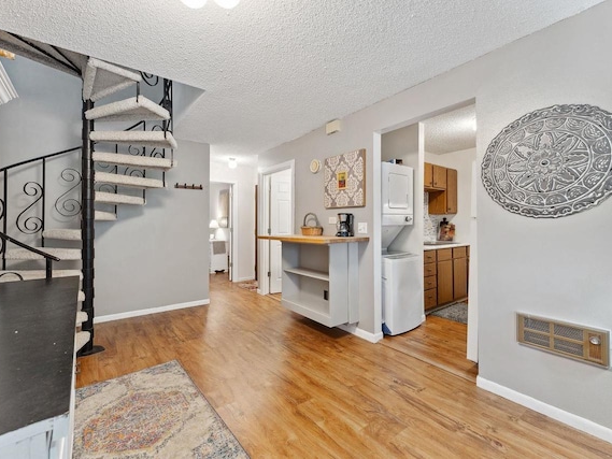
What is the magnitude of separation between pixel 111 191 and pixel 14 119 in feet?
3.50

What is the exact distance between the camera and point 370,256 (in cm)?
293

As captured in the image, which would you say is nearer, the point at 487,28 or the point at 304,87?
the point at 487,28

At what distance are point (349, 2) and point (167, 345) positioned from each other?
3038 millimetres

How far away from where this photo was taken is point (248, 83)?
2359 millimetres

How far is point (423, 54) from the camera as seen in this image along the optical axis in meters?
2.03

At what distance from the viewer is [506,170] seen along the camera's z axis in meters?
1.94

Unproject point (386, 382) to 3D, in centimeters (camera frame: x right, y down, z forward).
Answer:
(60, 114, 216)

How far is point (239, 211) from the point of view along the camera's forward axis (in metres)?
5.65

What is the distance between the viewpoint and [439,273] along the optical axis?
154 inches

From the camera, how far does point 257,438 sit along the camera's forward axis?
61.8 inches

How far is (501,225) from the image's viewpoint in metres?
1.99

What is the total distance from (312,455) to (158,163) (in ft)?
9.35

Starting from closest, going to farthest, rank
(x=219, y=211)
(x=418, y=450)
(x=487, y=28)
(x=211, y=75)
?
1. (x=418, y=450)
2. (x=487, y=28)
3. (x=211, y=75)
4. (x=219, y=211)

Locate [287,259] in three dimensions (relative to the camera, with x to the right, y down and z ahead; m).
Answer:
(-0.24, 0.38, 3.57)

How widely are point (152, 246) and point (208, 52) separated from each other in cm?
258

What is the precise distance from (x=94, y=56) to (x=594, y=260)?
3.43 m

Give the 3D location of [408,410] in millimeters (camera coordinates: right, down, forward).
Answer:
(643, 1145, 1839)

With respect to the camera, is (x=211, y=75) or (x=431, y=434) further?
(x=211, y=75)

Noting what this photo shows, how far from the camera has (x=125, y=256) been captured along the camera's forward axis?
3411 millimetres

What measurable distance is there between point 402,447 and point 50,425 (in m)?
1.65

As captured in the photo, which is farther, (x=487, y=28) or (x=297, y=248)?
(x=297, y=248)

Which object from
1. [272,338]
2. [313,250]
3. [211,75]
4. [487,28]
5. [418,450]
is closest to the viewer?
[418,450]
